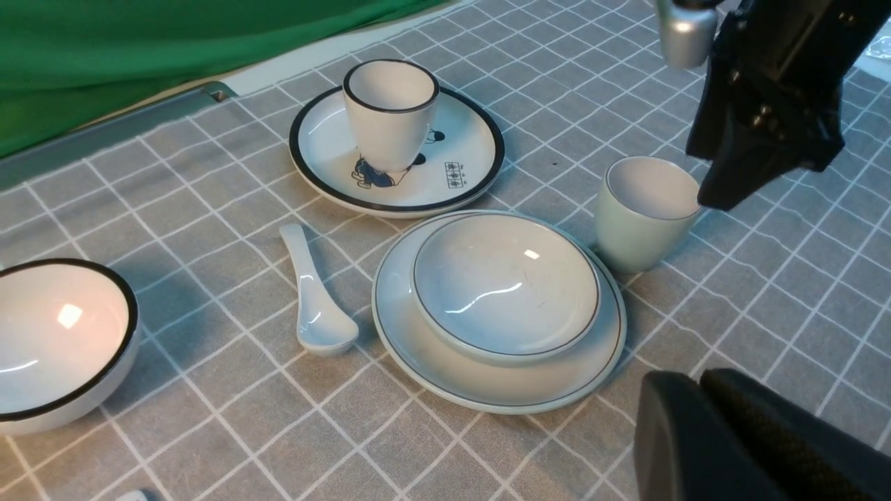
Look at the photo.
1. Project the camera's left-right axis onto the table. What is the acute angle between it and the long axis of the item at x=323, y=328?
61 deg
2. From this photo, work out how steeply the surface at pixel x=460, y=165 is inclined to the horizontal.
8 deg
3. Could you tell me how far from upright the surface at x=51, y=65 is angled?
12 deg
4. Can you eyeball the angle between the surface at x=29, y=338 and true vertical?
59 deg
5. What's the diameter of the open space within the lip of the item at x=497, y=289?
0.119 meters
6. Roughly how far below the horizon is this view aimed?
47 deg
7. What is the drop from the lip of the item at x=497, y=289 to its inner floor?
0.034 meters
